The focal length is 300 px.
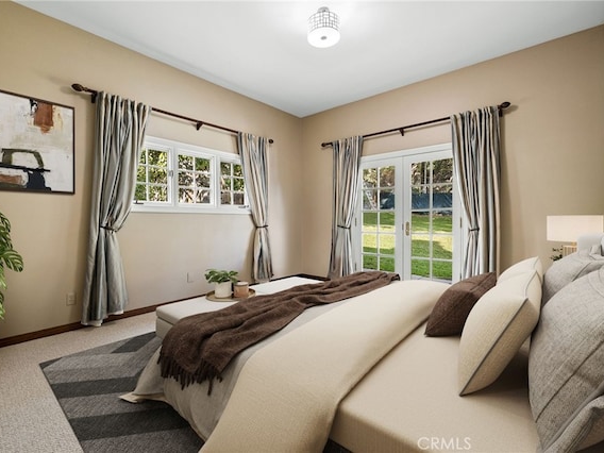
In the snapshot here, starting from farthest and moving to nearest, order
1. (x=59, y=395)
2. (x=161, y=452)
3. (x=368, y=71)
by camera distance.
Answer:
(x=368, y=71), (x=59, y=395), (x=161, y=452)

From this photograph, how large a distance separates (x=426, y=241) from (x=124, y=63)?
4.23m

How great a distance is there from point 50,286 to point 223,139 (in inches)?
103

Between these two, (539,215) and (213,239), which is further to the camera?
(213,239)

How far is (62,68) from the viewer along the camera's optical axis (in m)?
2.87

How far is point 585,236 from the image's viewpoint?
213 centimetres

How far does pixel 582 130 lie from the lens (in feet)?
9.94

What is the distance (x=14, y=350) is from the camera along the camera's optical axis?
248cm

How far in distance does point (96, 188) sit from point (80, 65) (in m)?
1.23

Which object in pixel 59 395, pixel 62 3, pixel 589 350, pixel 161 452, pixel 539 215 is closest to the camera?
pixel 589 350

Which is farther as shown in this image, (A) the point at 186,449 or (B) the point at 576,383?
(A) the point at 186,449

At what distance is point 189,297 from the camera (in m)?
3.88

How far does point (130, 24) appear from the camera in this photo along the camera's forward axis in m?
2.95

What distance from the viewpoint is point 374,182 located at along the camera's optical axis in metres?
4.63

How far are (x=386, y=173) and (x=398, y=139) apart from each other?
502mm

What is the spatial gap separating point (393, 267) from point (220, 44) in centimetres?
359

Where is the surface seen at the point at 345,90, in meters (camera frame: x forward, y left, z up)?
(4.42, -0.63, 1.99)

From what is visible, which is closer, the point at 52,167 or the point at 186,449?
the point at 186,449

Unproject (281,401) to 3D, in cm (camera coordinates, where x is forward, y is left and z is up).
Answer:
(103, 7, -60)

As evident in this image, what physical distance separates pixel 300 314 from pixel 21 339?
8.71ft

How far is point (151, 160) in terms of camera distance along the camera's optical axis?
141 inches

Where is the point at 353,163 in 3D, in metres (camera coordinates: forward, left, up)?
(4.65, -0.79, 0.98)

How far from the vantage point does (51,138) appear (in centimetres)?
280
